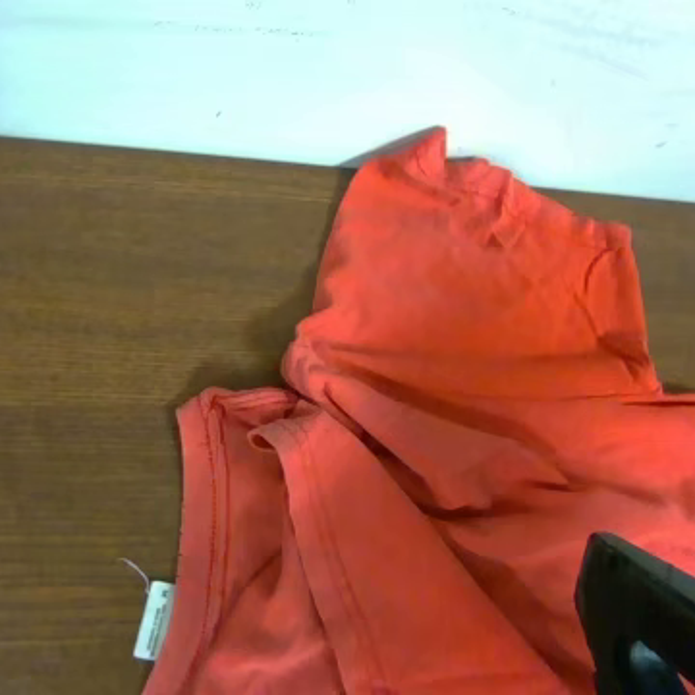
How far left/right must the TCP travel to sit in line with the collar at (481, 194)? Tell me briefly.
Should be 11.7 centimeters to the right.
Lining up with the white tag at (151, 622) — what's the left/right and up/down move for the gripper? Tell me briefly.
It needs 5.6 centimeters to the left and 15.5 centimeters down.
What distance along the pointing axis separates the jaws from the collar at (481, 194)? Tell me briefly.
Roughly 29.9 centimeters.
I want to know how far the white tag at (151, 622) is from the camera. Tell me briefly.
Around 27.2 centimeters.
